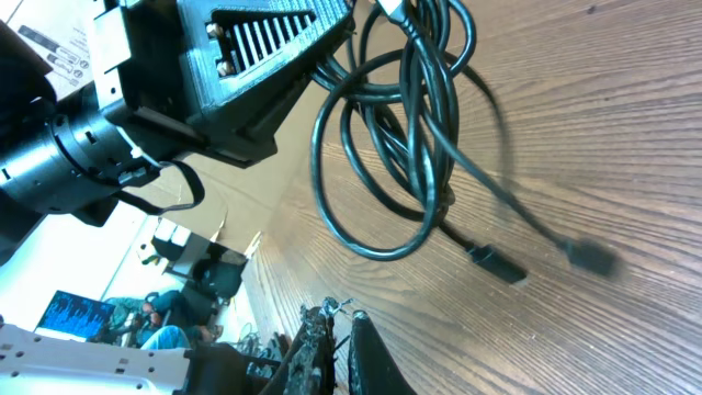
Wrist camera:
(1) Give your best guess for how wide the small black plug near column 590, row 257 is. [m] Return JSON.
Solution: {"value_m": 0.023}
(2) distance camera the small black plug near column 590, row 257
[m] Return JSON.
Solution: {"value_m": 0.277}
